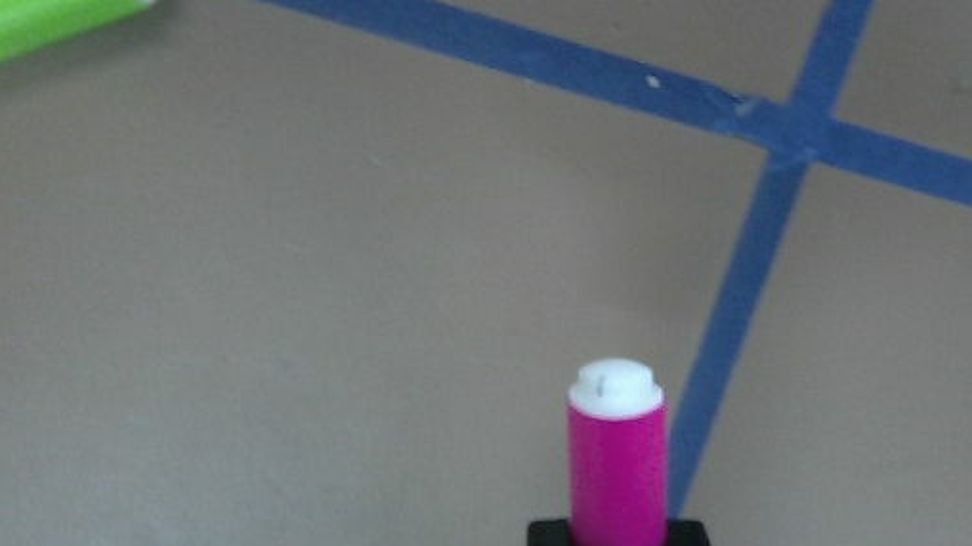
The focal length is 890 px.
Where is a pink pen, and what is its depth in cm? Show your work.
Location: (615, 401)
Edges: (573, 538), (663, 538)
Size in the image = 663 - 573 = 90 px
Physical size: about 1.4 cm
Distance from the camera = focal length * physical size / size in the image = 890 * 1.4 / 90 = 13.8 cm
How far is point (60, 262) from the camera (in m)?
0.187
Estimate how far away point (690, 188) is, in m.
0.193
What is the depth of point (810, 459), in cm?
21.3
